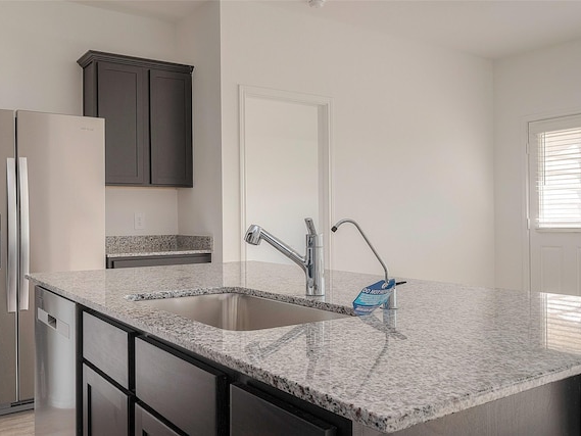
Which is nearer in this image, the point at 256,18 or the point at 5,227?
the point at 5,227

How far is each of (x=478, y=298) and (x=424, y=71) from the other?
155 inches

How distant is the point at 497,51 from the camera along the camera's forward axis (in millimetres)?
5420

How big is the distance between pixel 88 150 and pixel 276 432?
3.03 meters

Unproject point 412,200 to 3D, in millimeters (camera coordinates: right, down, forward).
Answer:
(1104, -158, 5109)

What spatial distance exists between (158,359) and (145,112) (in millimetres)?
3042

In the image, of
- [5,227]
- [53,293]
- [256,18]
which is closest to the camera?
[53,293]

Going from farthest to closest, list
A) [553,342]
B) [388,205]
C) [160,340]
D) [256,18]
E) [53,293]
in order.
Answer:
[388,205], [256,18], [53,293], [160,340], [553,342]

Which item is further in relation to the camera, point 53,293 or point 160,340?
point 53,293

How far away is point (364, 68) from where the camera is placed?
4783 millimetres

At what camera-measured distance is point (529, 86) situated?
539cm

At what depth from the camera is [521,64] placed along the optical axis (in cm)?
547

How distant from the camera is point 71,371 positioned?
6.31 feet

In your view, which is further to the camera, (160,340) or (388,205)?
(388,205)

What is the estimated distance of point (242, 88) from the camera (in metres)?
4.05

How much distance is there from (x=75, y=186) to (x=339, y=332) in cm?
277

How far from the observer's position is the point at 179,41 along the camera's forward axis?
176 inches

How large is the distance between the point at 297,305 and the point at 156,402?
531mm

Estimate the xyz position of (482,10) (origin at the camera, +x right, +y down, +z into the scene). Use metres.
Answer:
(1.48, -1.60, 4.34)

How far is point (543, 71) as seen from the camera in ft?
17.3

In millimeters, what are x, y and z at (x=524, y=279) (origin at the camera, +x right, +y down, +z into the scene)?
(2273, 596, 5467)

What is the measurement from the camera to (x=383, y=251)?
490 centimetres

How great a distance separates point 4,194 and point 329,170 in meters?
2.37
